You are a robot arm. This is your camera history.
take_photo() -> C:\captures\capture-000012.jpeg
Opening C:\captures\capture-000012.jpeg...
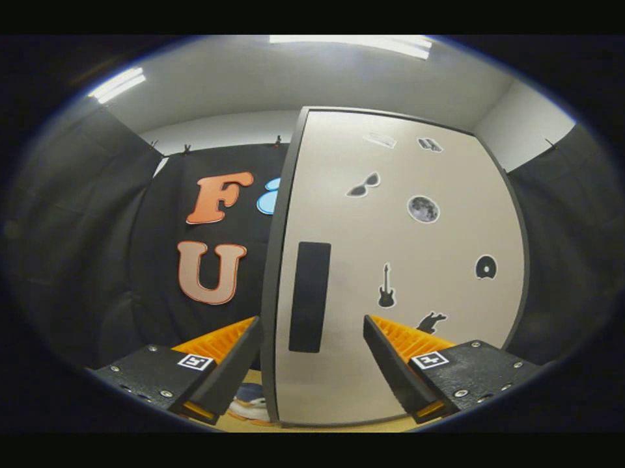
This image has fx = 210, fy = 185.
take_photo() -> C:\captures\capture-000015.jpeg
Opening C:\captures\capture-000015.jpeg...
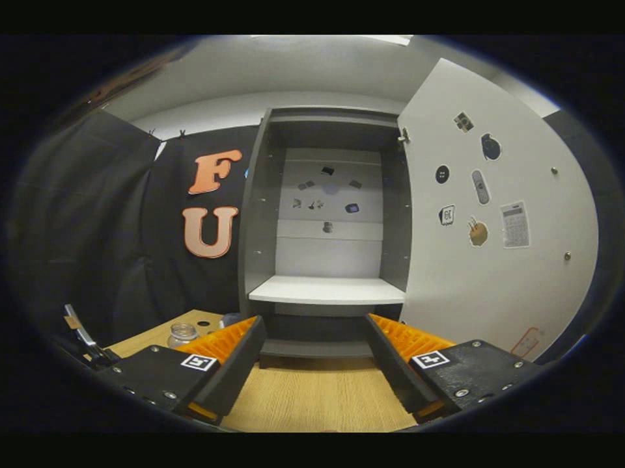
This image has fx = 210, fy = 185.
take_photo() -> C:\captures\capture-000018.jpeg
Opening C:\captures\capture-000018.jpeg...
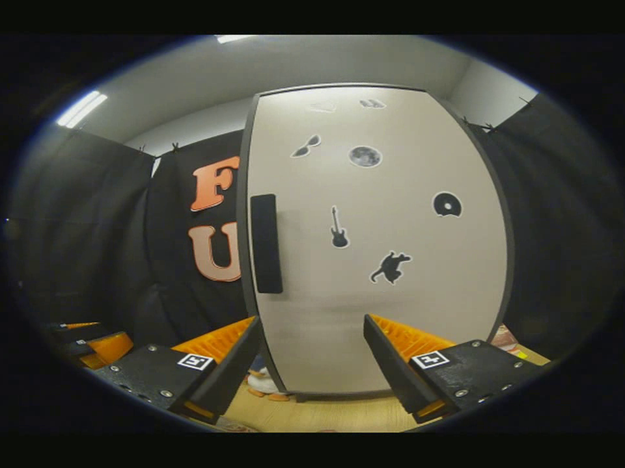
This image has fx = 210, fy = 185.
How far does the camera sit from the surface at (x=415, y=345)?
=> 84 mm.
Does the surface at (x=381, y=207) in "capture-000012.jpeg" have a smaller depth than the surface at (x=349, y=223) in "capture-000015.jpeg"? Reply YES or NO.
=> YES.
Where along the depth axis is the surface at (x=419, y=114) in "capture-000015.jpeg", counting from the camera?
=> 349 mm.
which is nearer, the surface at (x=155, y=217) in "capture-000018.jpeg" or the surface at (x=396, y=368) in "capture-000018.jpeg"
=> The surface at (x=396, y=368) in "capture-000018.jpeg".
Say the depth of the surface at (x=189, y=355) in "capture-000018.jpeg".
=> 66 mm.
